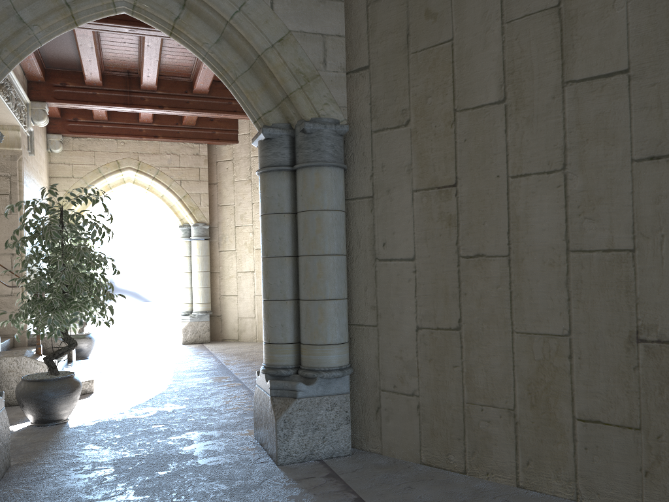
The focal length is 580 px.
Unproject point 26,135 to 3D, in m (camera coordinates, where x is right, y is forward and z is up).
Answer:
(-3.29, 6.18, 1.52)

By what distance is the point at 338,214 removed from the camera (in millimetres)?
3023

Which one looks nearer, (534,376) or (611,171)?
(611,171)

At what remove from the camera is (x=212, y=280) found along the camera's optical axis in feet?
28.9

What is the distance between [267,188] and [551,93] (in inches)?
58.0

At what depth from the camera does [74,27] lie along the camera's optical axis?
2.85 m

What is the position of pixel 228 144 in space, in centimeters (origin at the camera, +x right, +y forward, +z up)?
(-156, 858, 198)

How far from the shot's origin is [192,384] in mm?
5237

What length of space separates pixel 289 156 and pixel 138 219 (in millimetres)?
7592

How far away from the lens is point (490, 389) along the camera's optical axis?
2.61m

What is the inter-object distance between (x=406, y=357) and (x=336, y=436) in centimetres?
56

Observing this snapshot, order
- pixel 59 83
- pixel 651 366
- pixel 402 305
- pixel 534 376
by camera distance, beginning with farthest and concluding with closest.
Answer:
pixel 59 83 → pixel 402 305 → pixel 534 376 → pixel 651 366

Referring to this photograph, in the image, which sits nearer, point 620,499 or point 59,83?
point 620,499

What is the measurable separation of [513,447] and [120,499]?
1.73 metres

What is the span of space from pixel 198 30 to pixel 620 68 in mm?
2004

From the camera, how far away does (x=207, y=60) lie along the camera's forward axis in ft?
9.98

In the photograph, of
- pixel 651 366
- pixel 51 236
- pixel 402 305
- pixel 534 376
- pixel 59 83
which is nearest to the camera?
pixel 651 366

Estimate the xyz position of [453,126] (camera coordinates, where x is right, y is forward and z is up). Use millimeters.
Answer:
(558, 2711, 709)

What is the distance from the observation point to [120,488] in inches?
104

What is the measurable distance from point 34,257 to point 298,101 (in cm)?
208

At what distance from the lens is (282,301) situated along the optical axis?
3.09 metres

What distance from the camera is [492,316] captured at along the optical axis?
2.60m
